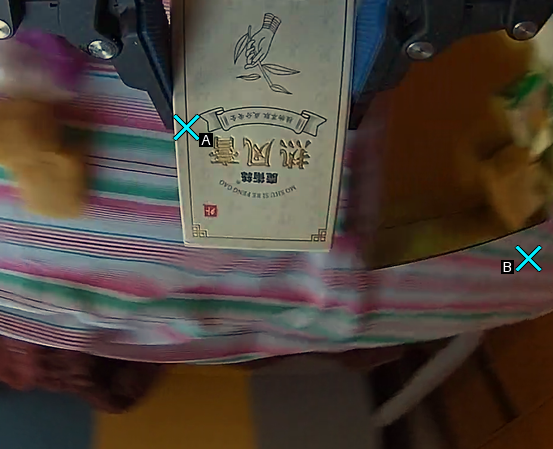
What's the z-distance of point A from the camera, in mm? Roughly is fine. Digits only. 102
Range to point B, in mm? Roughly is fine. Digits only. 508
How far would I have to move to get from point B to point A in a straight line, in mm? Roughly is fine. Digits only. 612
